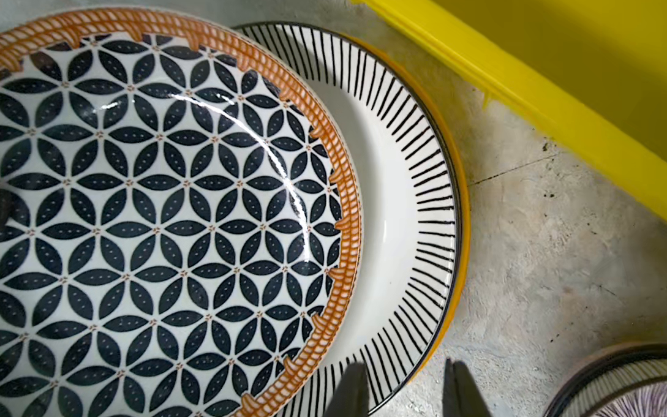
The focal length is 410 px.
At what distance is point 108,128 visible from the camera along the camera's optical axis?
22.1 centimetres

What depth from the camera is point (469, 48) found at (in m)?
0.139

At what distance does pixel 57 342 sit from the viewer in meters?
0.235

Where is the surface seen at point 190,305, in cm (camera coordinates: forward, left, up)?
(24.1, 7.2, -4.5)

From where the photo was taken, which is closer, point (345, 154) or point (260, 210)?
point (345, 154)

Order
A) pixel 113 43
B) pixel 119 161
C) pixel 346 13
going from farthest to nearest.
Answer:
pixel 346 13 → pixel 119 161 → pixel 113 43

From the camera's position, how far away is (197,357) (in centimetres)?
24.3

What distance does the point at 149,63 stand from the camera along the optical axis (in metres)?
0.209

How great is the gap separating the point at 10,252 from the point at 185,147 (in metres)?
0.086

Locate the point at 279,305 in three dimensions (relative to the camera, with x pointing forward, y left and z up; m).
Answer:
(0.242, 0.026, -0.047)

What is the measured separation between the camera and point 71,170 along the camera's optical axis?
22.4 centimetres

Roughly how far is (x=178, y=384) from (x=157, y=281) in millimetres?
50

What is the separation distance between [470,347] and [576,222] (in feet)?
0.297

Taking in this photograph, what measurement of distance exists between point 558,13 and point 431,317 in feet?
0.551

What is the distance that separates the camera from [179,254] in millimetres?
237

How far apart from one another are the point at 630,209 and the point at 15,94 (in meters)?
0.304

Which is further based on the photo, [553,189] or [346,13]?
[346,13]

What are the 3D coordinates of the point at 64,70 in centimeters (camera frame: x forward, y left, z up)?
(20.4, 11.9, 6.0)

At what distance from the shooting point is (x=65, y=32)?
19.3cm

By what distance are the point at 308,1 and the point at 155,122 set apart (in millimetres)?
117

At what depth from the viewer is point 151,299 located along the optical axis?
239mm

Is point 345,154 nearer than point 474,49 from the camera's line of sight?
No

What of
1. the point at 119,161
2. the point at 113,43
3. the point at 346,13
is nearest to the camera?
the point at 113,43
